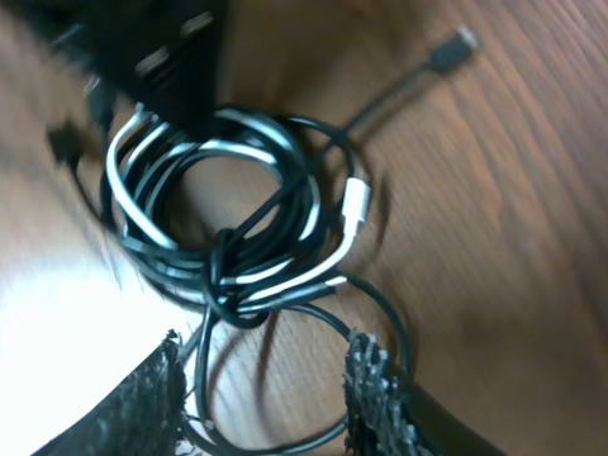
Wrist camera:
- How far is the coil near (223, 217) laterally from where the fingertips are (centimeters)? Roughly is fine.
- left by 2 centimeters
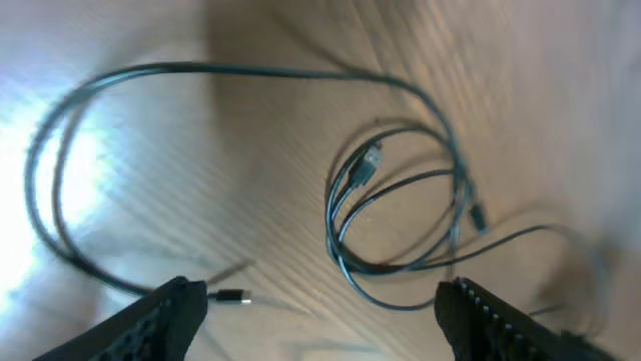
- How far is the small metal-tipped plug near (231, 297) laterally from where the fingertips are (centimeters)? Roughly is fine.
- left by 7 centimeters
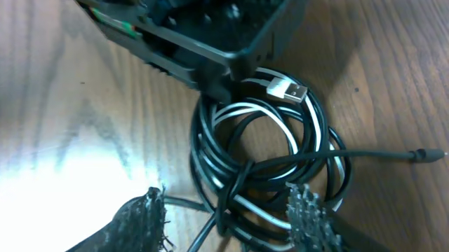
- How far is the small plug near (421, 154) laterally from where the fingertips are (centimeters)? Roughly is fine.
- right by 15 centimeters
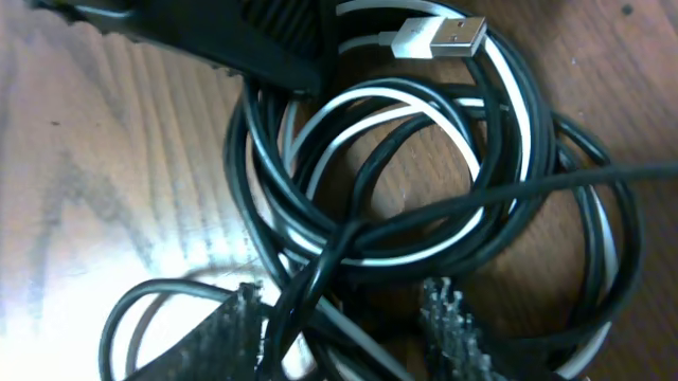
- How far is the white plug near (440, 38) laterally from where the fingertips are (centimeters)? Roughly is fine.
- right by 3 centimeters
